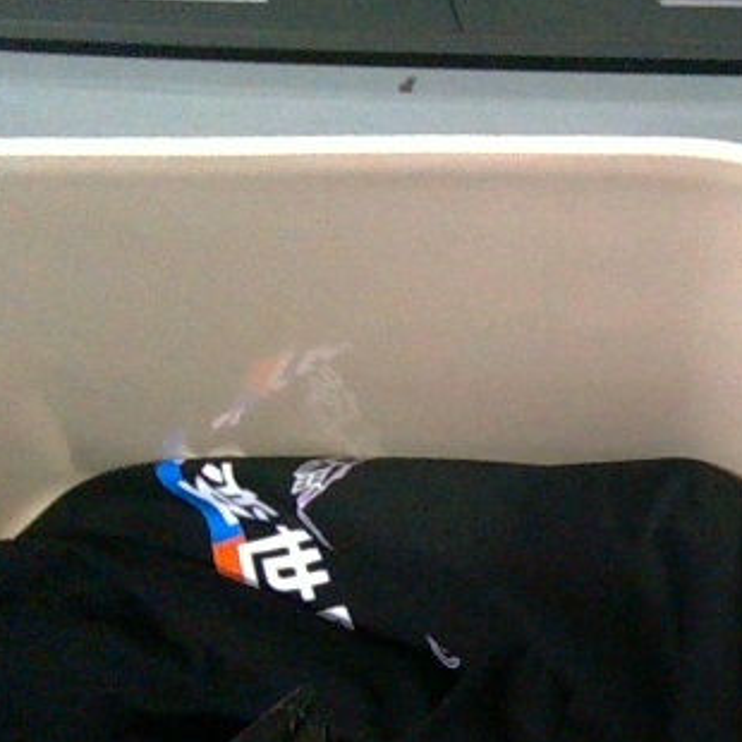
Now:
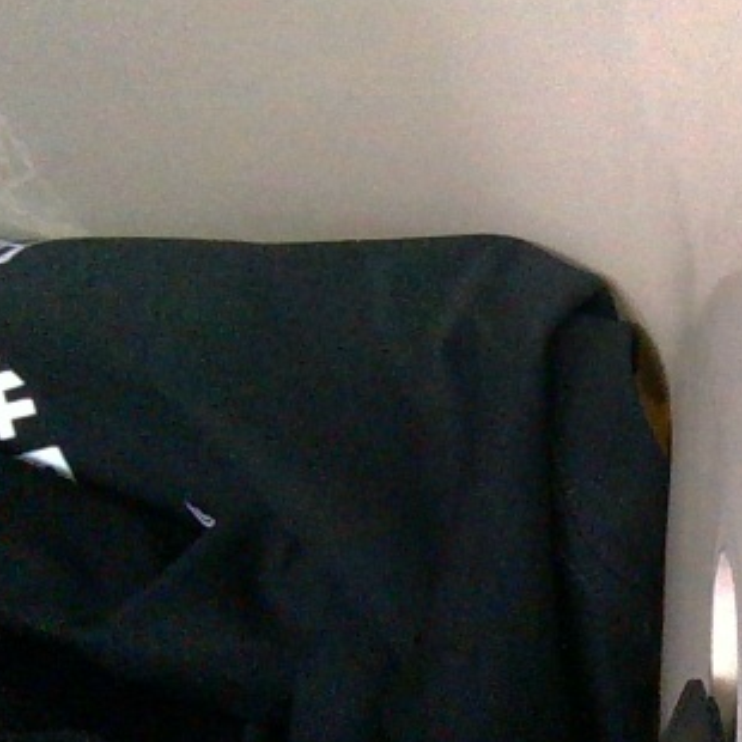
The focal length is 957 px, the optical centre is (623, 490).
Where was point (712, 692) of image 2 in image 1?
on the gripper
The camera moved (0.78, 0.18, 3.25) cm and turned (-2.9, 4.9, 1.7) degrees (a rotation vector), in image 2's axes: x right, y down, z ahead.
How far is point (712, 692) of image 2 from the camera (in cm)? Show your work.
In image 1: it moves with the camera, so can't triangulate
Estimated depth ≈ 9.5 cm
